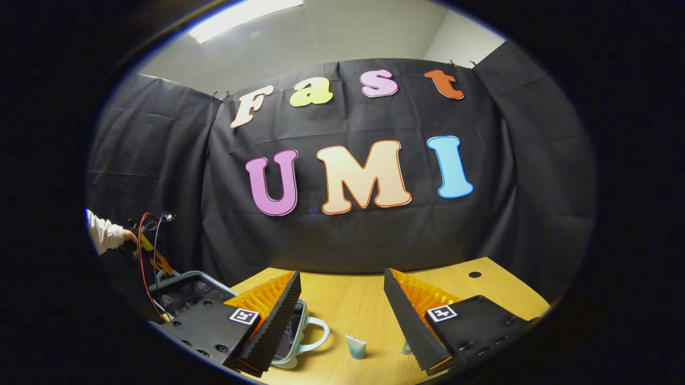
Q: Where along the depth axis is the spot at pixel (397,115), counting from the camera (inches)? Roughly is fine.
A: 29in from the camera.
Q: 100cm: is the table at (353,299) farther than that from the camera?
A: no
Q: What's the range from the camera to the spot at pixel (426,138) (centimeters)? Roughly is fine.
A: I'd say 69cm.
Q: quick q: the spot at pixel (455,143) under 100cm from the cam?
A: yes
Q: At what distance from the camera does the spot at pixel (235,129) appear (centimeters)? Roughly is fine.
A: It's 88cm away.
